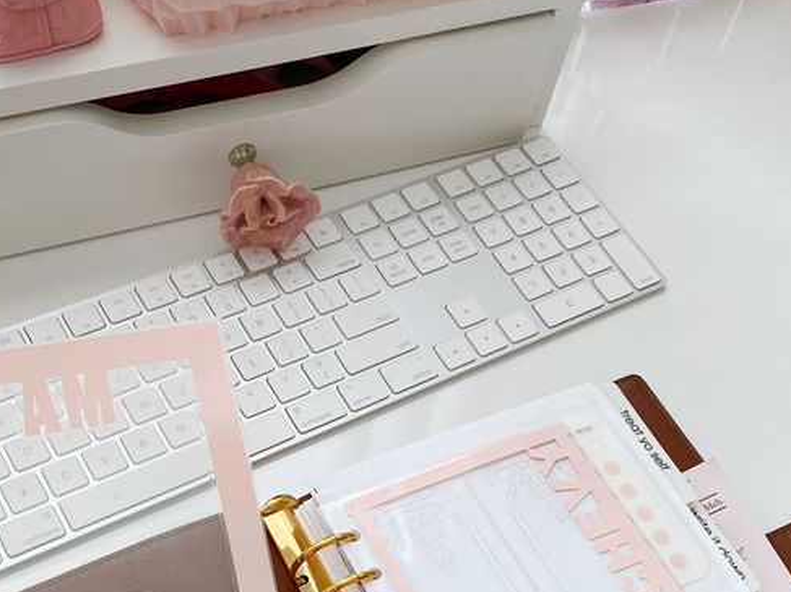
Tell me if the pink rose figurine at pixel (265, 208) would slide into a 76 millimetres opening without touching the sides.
Yep.
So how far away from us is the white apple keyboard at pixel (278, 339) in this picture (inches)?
35.6 inches.
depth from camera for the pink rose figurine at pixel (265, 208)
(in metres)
0.912 metres.
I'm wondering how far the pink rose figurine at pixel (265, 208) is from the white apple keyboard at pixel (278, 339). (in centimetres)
6.6 centimetres.
